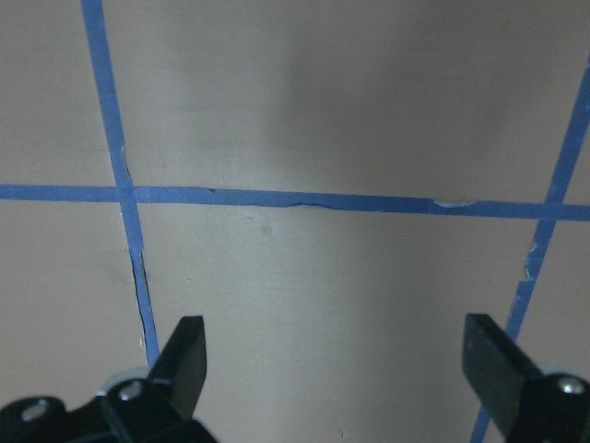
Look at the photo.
1. Is the point at <324, 402> more than 60 centimetres from where the picture was taken? (yes/no)
No
2. Of the point at <93, 268> and the point at <20, 100>, which lies nearer to the camera?
The point at <20, 100>
3. If you stretched a string from the point at <20, 100> straight to the point at <93, 268>, how long would it be? Say it as you would aloud.
Eleven centimetres
4. Measure the point at <339, 104> to the point at <65, 181>, straight line. Say it as you would aloud.
Sixteen centimetres
5. At what distance from the camera does the point at <13, 199> appear? Say it as you would aloud.
Twenty-six centimetres
6. Estimate how far from the lens the point at <339, 104> is. Say it as you would aloud.
Twenty-two centimetres
